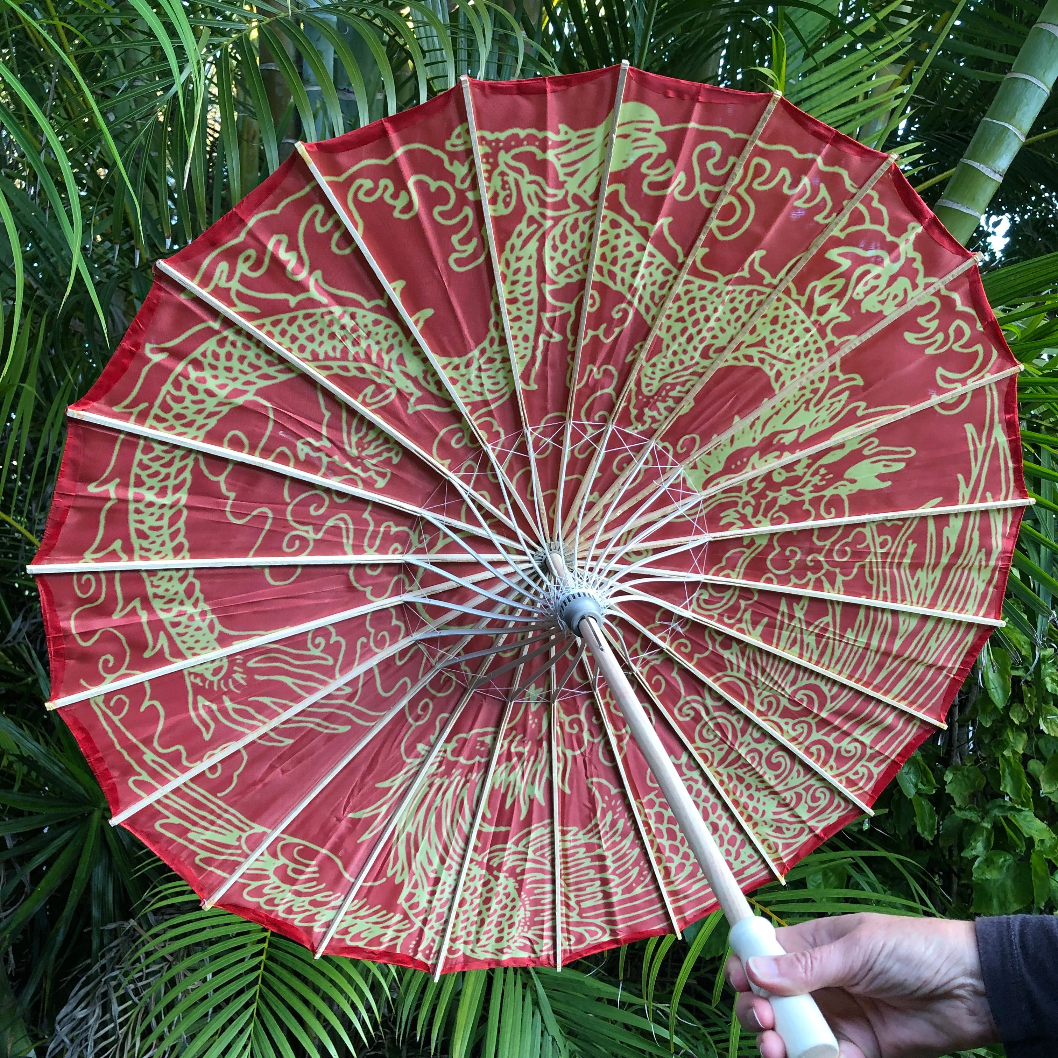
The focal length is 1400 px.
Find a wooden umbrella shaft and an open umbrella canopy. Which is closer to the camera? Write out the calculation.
Wooden umbrella shaft: at (668, 778), depth ≈ 94.6 cm
Open umbrella canopy: at (521, 496), depth ≈ 105.1 cm
Comparison: 94.6 < 105.1
Closer: wooden umbrella shaft
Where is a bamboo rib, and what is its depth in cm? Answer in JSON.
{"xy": [275, 639], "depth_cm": 102.3}
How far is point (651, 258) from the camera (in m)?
0.999
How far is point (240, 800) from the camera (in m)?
1.056
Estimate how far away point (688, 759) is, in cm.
117.0
